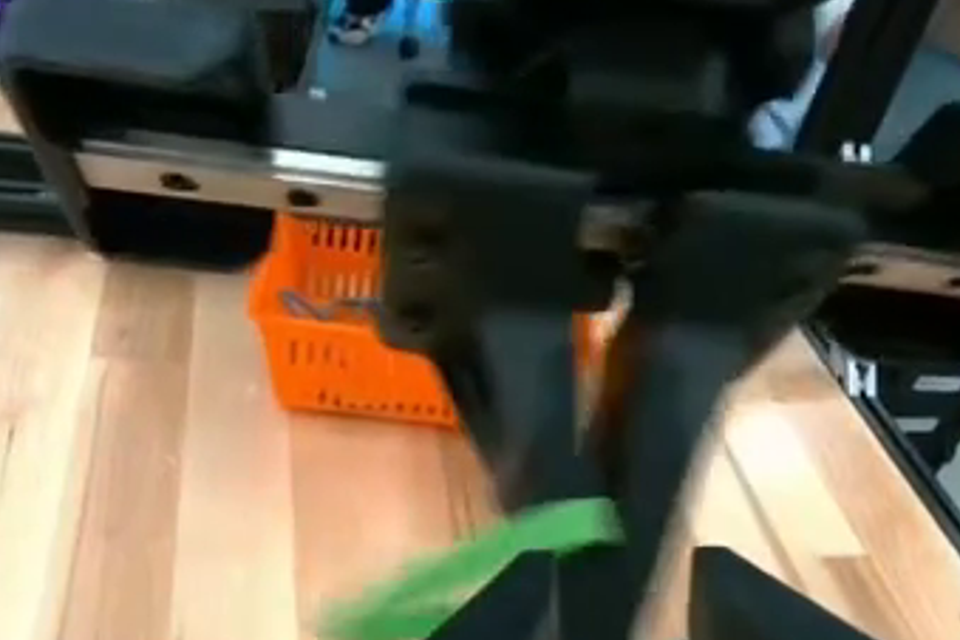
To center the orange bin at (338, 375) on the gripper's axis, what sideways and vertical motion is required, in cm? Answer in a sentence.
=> To center the orange bin at (338, 375) on the tool axis, the gripper moves 10.5 cm to the left and 6.0 cm down.
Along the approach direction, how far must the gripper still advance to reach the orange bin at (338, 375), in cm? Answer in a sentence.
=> Along where the gripper points, the separation between its tips and the orange bin at (338, 375) is 29.3 cm.
